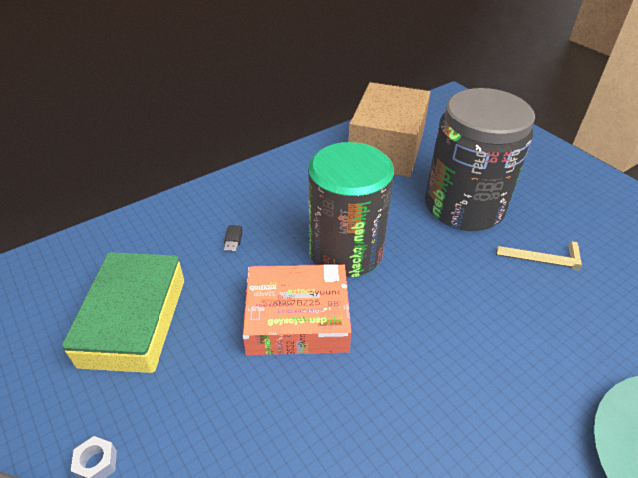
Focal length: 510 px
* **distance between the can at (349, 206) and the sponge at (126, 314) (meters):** 0.204
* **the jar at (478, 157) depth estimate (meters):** 0.473
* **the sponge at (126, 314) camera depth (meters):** 0.420
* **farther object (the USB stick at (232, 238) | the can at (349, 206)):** USB stick
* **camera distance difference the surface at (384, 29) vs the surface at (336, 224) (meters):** 1.952
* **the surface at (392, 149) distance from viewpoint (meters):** 0.588
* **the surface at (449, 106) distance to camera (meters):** 0.486
